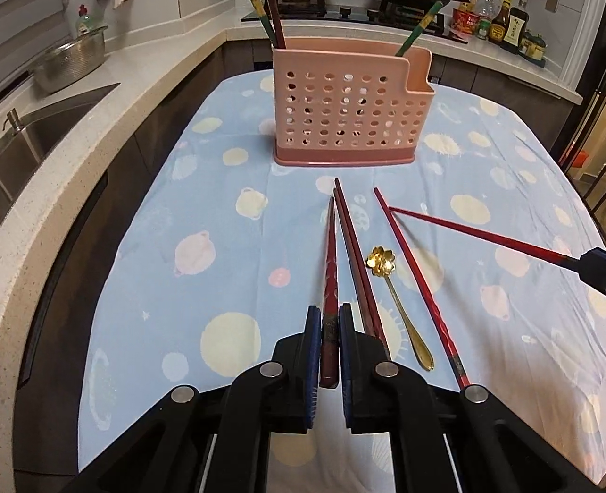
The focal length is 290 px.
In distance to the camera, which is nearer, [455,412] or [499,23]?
[455,412]

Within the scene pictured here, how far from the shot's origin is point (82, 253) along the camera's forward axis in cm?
28.8

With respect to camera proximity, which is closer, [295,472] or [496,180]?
[295,472]

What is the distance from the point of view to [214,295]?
9.55 inches

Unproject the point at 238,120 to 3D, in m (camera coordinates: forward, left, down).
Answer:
(0.405, 0.101, -0.190)

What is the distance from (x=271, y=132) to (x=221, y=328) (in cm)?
27.5

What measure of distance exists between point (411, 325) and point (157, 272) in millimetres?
237

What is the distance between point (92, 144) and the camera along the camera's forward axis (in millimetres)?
289

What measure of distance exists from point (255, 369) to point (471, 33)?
143.2 cm

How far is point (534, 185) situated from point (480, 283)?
0.817 ft

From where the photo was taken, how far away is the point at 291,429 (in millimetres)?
68

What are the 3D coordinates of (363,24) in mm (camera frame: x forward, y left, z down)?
(684, -170, -679)

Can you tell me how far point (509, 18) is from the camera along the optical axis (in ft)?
2.240

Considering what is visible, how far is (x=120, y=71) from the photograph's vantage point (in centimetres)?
47.6

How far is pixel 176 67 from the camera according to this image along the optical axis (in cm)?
45.2

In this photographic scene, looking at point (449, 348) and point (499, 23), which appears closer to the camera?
point (449, 348)

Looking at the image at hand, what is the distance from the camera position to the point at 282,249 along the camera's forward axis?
272 mm
